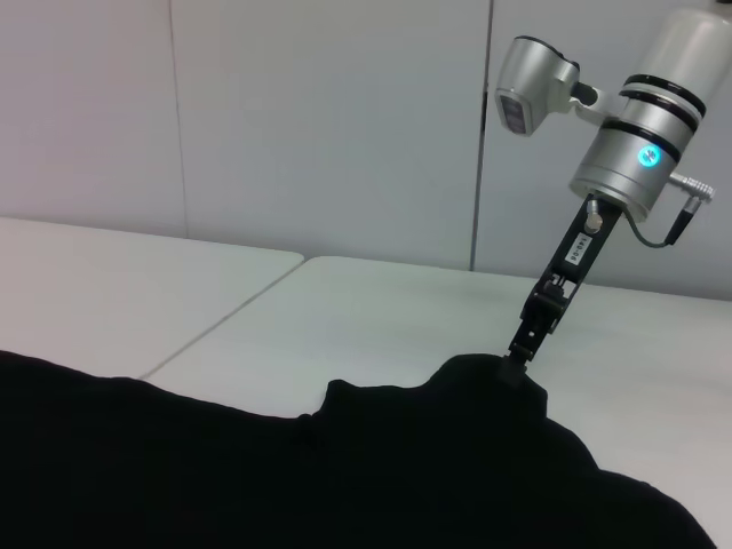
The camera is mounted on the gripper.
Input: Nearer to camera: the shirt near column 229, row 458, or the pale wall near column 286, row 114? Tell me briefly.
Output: Looks like the shirt.
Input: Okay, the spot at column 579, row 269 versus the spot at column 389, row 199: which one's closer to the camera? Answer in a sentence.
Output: The spot at column 579, row 269 sits closer.
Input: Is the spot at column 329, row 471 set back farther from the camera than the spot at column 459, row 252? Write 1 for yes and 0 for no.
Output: 0
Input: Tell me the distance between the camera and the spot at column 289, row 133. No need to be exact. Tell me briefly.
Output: Roughly 85 cm.
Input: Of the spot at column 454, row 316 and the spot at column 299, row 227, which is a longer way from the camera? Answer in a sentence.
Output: The spot at column 299, row 227 is further away.
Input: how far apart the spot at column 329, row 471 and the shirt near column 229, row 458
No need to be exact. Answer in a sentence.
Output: I'd say 7 cm.
